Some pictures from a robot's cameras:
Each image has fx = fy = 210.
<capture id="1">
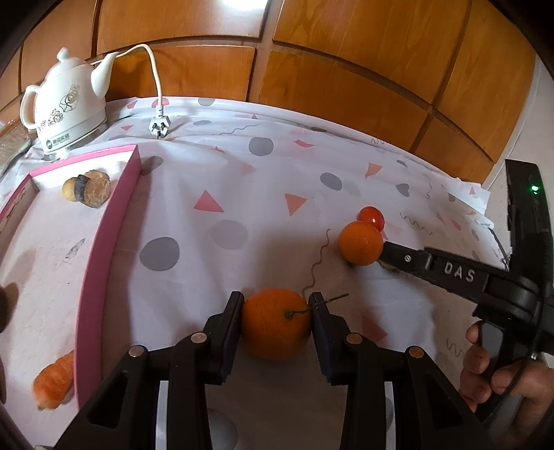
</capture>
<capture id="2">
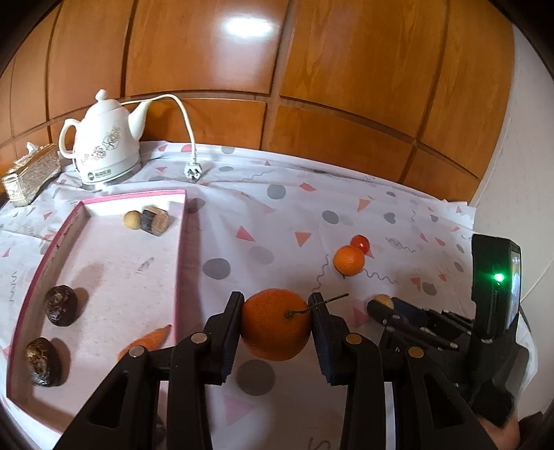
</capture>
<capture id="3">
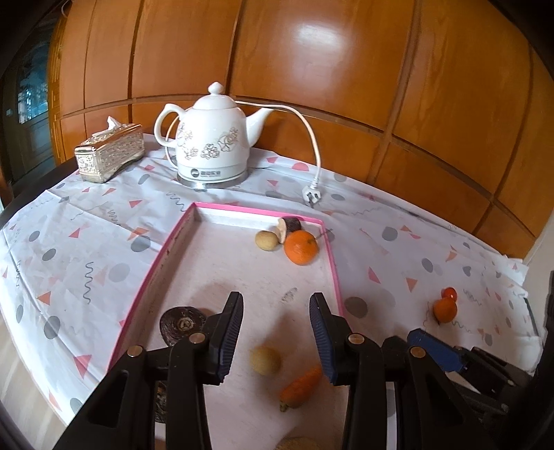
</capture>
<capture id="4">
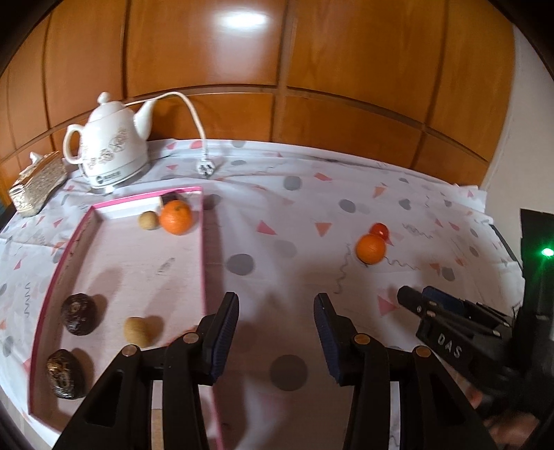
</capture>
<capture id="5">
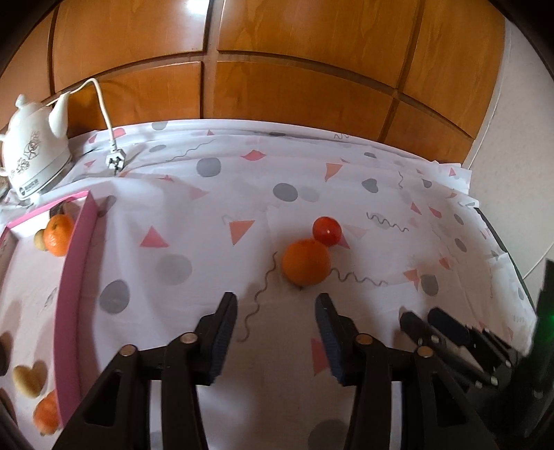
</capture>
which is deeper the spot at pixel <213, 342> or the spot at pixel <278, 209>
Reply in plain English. Looking at the spot at pixel <213, 342> and the spot at pixel <278, 209>, the one further back is the spot at pixel <278, 209>.
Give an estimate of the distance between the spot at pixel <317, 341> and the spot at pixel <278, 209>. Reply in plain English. The estimated distance from the spot at pixel <278, 209> to the spot at pixel <317, 341> is 14.3 centimetres.
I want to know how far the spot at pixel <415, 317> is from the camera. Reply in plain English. The estimated depth of the spot at pixel <415, 317> from the camera is 14.1 centimetres.
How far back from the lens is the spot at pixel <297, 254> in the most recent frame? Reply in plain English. From the lens, the spot at pixel <297, 254> in the most recent frame is about 15.8 centimetres away.
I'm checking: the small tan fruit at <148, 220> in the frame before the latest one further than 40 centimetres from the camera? Nope.
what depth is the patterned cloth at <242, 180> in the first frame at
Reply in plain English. The range from the camera to the patterned cloth at <242, 180> in the first frame is 21.1 centimetres.
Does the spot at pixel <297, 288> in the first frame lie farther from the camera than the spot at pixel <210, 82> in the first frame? Nope.
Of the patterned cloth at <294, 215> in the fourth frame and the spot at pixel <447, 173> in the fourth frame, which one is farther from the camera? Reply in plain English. Comparing the spot at pixel <447, 173> in the fourth frame with the patterned cloth at <294, 215> in the fourth frame, the object at greater depth is the spot at pixel <447, 173> in the fourth frame.
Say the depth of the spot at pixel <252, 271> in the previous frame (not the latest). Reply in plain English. The range from the camera to the spot at pixel <252, 271> in the previous frame (not the latest) is 21.4 centimetres.
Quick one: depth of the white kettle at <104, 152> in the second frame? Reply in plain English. The distance from the camera to the white kettle at <104, 152> in the second frame comes out to 26.6 centimetres.
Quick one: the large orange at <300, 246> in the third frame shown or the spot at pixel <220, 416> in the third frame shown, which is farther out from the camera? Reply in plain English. Seen from the camera, of the spot at pixel <220, 416> in the third frame shown and the large orange at <300, 246> in the third frame shown the further one is the large orange at <300, 246> in the third frame shown.
